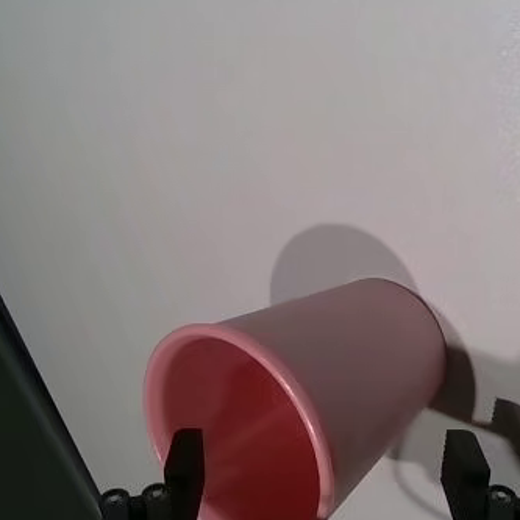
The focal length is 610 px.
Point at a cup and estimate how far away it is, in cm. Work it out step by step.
Position in the image: (336, 378)
Edge pixels: (205, 324), (374, 462)
Span in pixels = √((374 - 205)² + (462 - 324)²) = 218 px
Physical span ≈ 5.8 cm
Distance = focal length × physical span / span in pixels = 610 × 5.8 / 218 = 16.2 cm
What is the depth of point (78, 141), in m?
0.313
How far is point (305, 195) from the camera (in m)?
0.230
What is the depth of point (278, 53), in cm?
22.2
